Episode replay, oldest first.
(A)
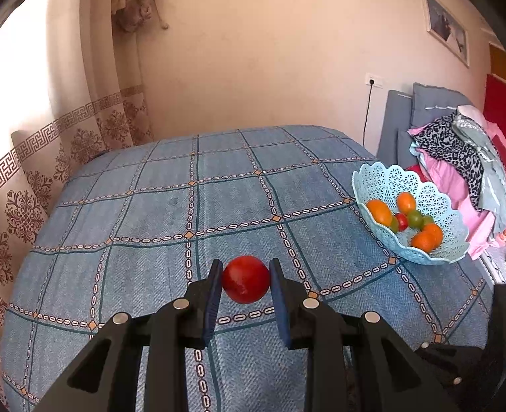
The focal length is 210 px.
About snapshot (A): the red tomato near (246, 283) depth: 107 mm.
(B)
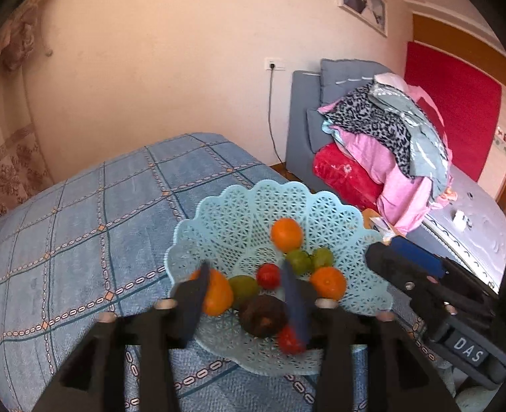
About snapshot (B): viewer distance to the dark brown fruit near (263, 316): 149 mm.
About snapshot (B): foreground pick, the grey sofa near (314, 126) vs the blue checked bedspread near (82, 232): The blue checked bedspread.
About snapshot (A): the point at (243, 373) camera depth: 137 mm.
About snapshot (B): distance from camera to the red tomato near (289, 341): 126 mm.
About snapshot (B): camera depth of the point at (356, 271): 198 mm.
